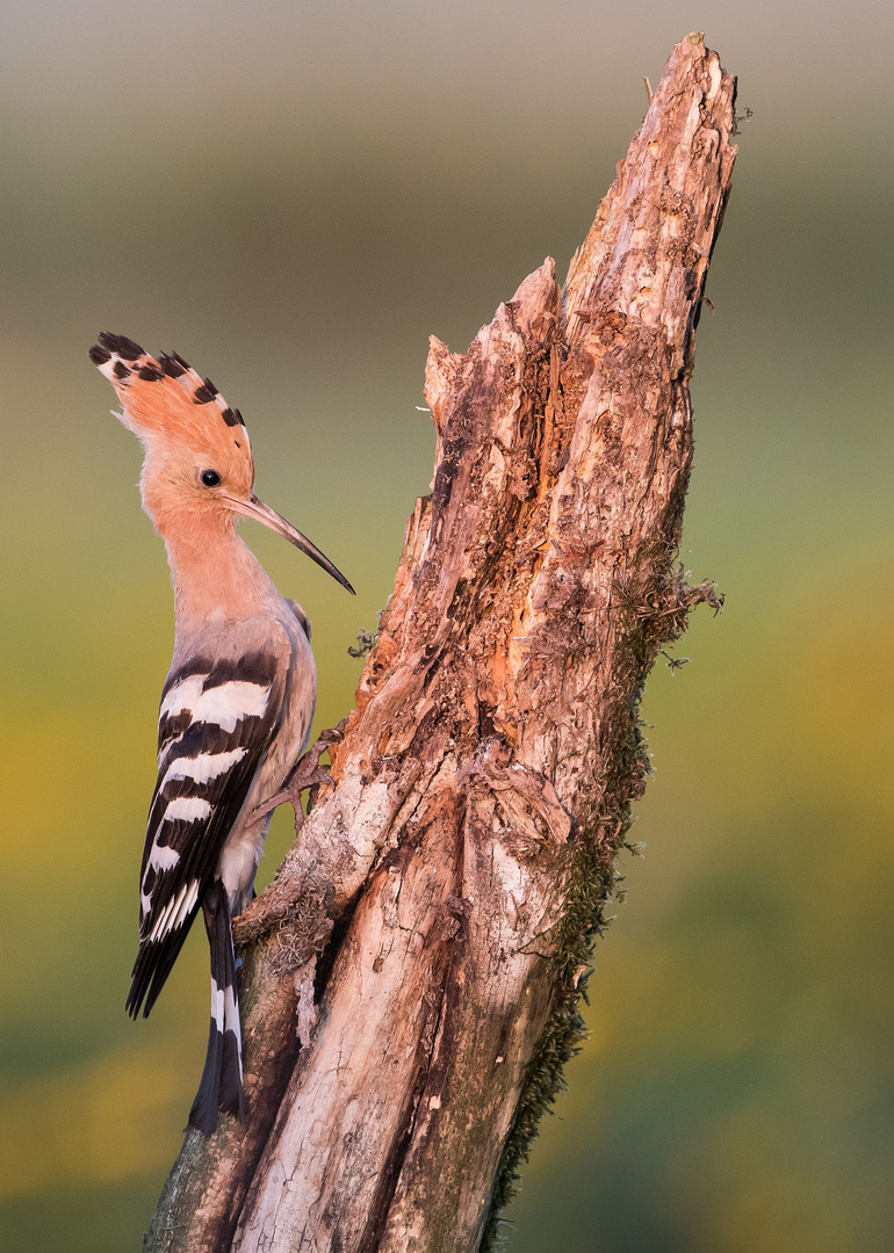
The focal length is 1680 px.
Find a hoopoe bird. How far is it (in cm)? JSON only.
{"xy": [209, 689], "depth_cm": 57.5}
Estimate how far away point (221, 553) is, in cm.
59.5
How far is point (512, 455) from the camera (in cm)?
51.3
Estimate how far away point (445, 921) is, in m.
0.507
